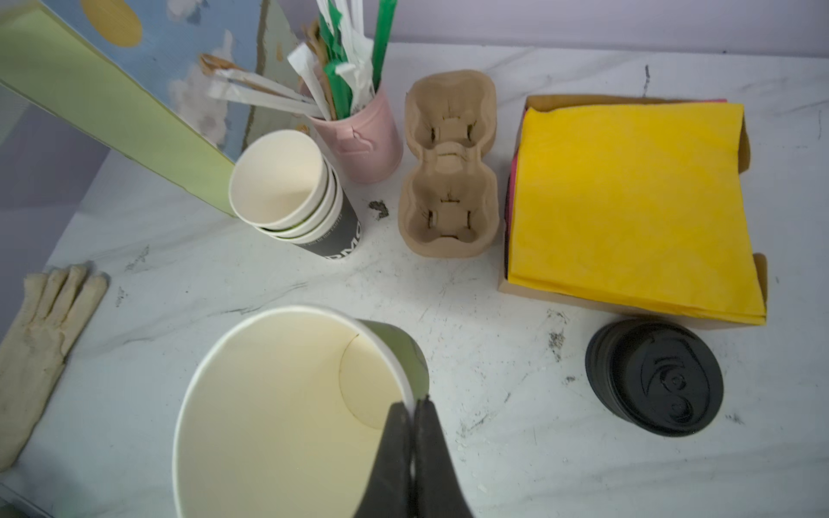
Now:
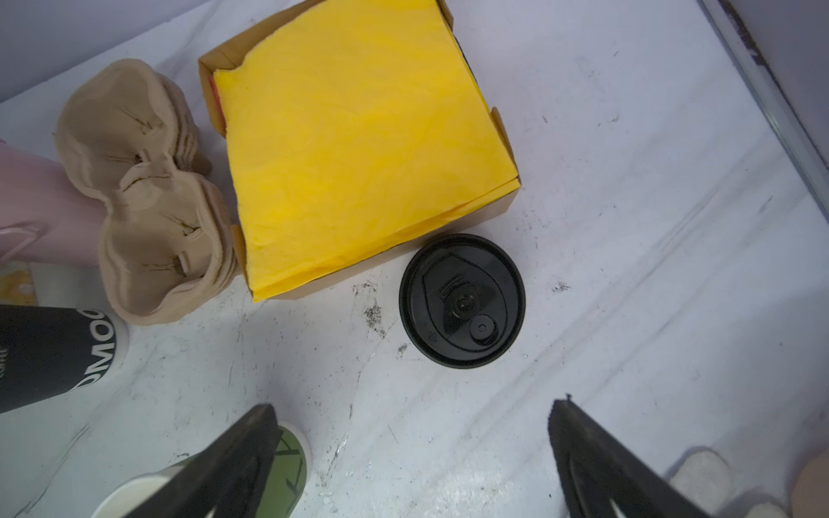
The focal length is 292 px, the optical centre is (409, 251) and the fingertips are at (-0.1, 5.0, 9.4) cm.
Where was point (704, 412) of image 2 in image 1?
out of view
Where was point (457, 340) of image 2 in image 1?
[653, 404]
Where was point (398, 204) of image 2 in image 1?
[647, 279]
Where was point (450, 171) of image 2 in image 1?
[699, 279]
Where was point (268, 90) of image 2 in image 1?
[566, 141]
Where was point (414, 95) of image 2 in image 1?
[689, 208]
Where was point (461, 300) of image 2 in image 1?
[675, 377]
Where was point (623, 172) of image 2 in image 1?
out of view
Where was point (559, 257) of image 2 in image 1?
[744, 393]
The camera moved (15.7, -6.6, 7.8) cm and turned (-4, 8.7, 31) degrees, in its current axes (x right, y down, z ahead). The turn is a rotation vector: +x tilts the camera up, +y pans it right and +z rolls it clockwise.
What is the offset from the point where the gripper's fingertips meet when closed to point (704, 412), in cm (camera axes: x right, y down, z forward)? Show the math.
In image 1: out of view, so can't triangulate
Depth ~ 20.8 cm
Right of the camera ~ 21.1 cm
Down from the camera ~ 10.9 cm
Offset = (right, down, depth) - fingertips = (21.1, 10.9, 20.8) - (-0.1, 5.0, 9.4) = (21.2, 5.9, 11.4) cm
Between the fingers? no
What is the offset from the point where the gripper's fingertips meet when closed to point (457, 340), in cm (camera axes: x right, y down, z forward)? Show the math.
In image 1: (653, 404)
Lens distortion: small
Without the rotation = (653, 404) rotated by (4, -8.7, -31) degrees = (615, 248)
Shift in x = 615 - 457 = 158 px
Pixels from centre = 615 - 409 = 206 px
Depth = (focal length * move right - pixels from centre * move ahead) / shift = (292 * 15.7 - 206 * 7.8) / 158 = (4584.4 - 1606.8) / 158 = 2977.6 / 158 = 18.8 cm
Right of the camera ~ 3.1 cm
Down from the camera ~ 5.4 cm
Offset = (right, down, depth) - fingertips = (3.1, 5.4, 18.8) - (-0.1, 5.0, 9.4) = (3.2, 0.4, 9.4) cm
Between the fingers? no
